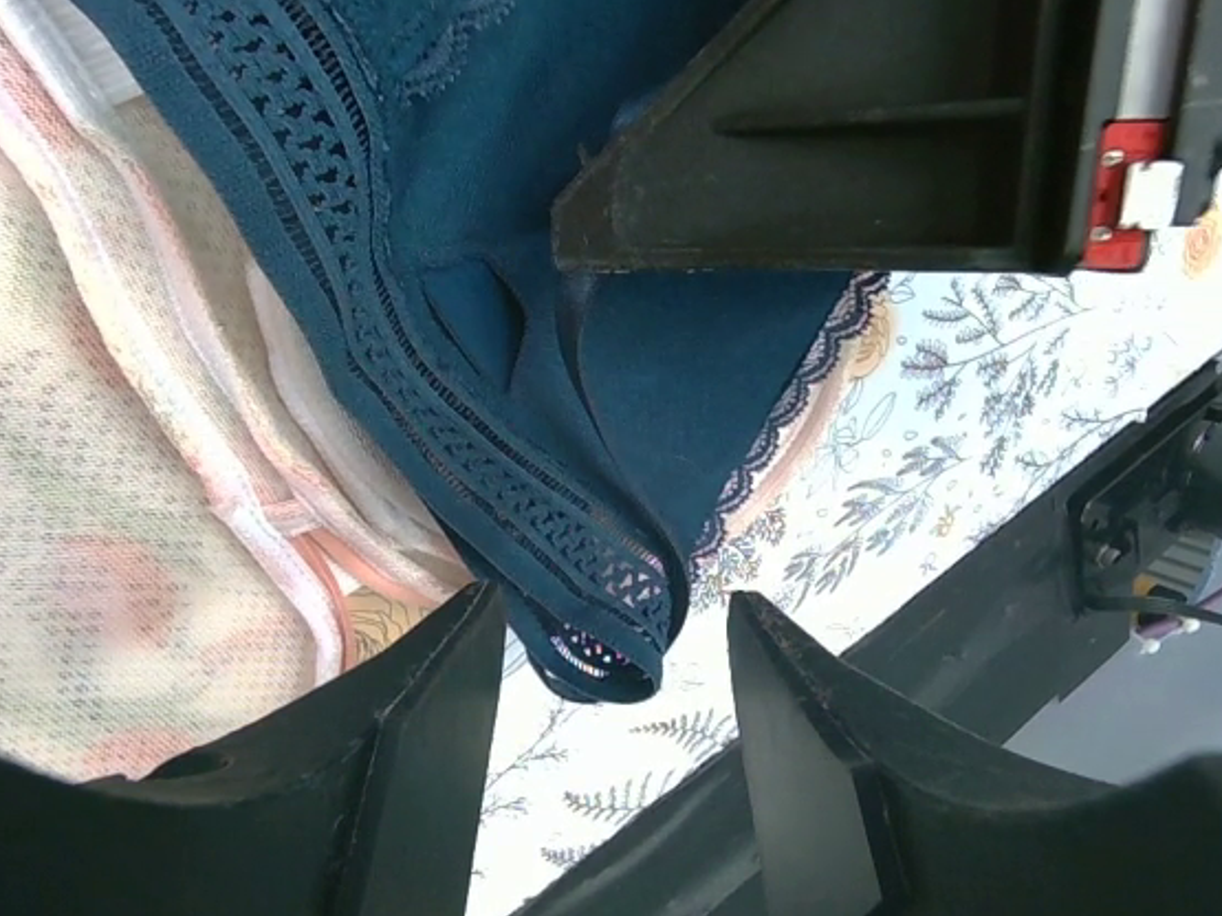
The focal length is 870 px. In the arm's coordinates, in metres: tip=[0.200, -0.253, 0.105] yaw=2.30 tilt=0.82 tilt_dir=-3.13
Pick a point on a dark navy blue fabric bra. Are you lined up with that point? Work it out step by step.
Dark navy blue fabric bra: pixel (485, 230)
Going straight down, the gripper lands at: (501, 539)
Gap right in the picture: about 0.004 m
Gap up in the picture: about 0.063 m
Picture right, in the arm's axes = (cos(yaw), sin(yaw)) = (cos(2.30), sin(2.30)) = (-0.666, 0.746)
Picture up, in the arm's axes = (-sin(yaw), cos(yaw)) = (-0.746, -0.666)
Move = gap right * picture right + gap up * picture up = 0.004 * (-0.666, 0.746) + 0.063 * (-0.746, -0.666) = (-0.050, -0.039) m
Target = tip + move = (0.200, -0.253) + (-0.050, -0.039) = (0.150, -0.292) m
Distance to move = sqrt((-0.050)^2 + (-0.039)^2) = 0.063 m
Lined up (within 0.02 m)? 0.063 >= 0.02, so no
